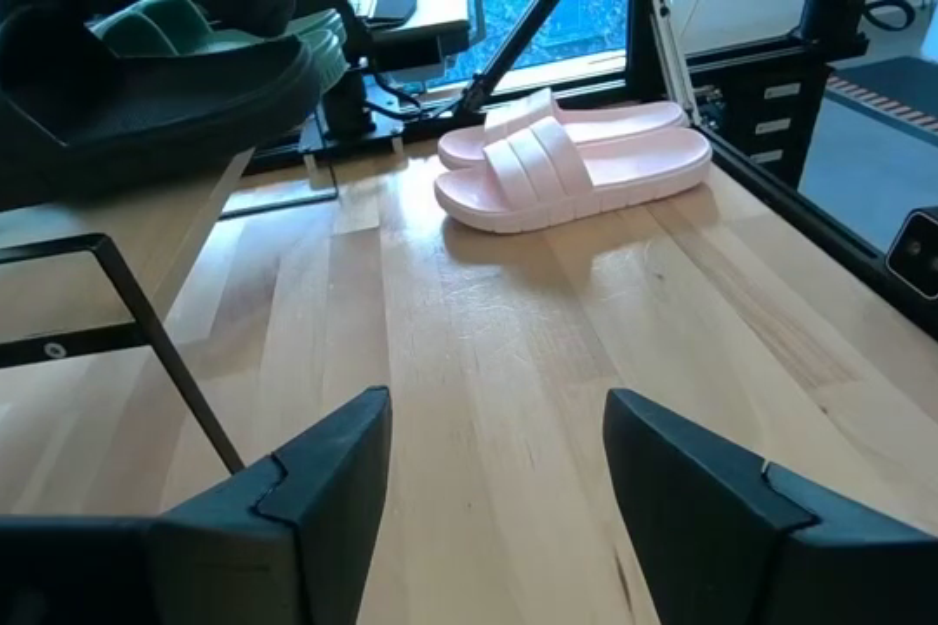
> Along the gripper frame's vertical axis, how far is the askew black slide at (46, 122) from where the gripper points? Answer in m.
0.053 up
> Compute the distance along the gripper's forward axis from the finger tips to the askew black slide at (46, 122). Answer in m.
0.188
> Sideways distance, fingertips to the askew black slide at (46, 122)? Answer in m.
0.206 left
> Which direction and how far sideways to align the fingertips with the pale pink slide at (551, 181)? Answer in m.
0.075 right
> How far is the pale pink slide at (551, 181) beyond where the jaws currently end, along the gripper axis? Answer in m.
0.395
